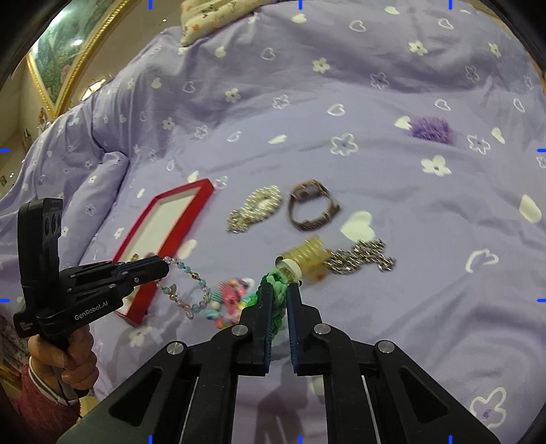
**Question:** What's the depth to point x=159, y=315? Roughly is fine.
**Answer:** 231 mm

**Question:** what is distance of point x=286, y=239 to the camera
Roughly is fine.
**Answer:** 238 mm

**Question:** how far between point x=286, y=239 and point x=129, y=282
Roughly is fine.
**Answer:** 172 mm

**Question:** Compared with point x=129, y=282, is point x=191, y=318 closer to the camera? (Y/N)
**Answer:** N

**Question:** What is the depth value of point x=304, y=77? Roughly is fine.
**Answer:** 404 mm

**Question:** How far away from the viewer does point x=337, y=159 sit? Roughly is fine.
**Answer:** 284 mm

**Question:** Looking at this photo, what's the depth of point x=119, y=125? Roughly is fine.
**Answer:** 578 mm

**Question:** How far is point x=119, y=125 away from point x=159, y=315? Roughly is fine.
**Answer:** 798 mm

